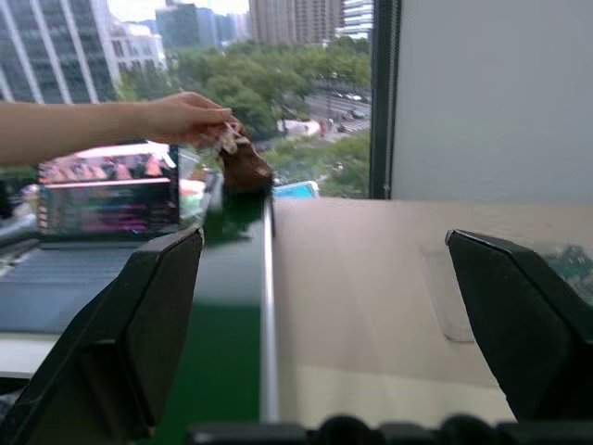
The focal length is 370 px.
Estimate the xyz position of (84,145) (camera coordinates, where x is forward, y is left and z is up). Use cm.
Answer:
(43.8, 25.6, 9.6)

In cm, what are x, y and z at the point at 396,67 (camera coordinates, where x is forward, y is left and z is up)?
(83.6, -22.9, 36.1)

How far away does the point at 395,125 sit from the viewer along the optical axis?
0.89 meters

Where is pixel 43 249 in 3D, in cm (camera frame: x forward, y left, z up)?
(71.6, 50.2, -5.1)

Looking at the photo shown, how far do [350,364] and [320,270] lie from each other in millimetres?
149

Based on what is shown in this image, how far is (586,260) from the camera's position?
40.9cm

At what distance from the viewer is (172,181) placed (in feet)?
2.21

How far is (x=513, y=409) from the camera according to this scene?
0.243 feet

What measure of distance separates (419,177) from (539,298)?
0.82m

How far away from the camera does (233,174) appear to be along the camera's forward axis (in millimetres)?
544

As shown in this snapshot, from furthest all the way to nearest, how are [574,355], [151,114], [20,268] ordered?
[20,268], [151,114], [574,355]

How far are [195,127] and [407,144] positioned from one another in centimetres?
53.8

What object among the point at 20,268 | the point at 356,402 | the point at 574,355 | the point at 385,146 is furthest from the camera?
the point at 385,146

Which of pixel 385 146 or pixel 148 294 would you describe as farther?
pixel 385 146

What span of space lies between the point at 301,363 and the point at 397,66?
0.73 m

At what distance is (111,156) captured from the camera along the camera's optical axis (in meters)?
0.69

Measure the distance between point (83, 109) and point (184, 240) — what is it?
16.97 inches

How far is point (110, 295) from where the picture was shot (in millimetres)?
67

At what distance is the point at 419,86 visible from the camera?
0.79 metres

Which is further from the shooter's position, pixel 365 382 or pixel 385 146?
pixel 385 146

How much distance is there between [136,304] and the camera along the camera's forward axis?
65 millimetres

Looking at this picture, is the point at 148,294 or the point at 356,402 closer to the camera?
the point at 148,294
